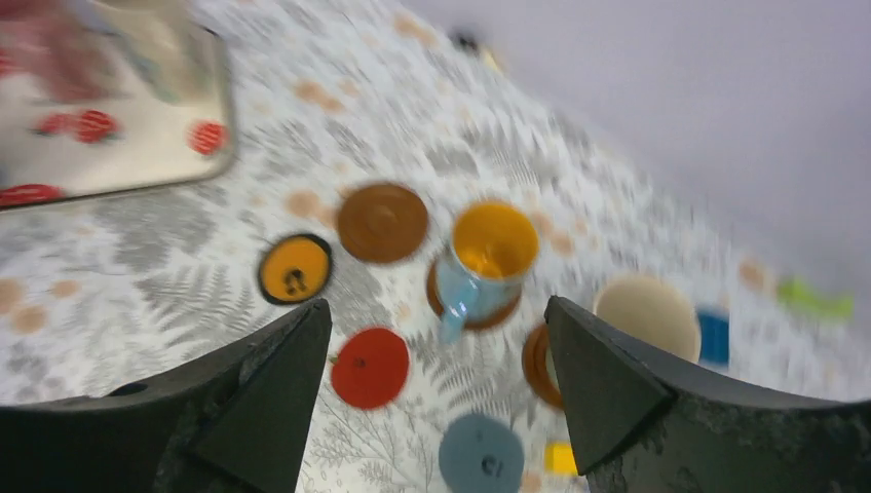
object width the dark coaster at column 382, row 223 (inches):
4.1
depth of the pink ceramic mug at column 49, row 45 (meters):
0.463
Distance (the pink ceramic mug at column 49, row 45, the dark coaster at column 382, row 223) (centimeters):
39.4
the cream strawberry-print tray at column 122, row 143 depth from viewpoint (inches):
20.7
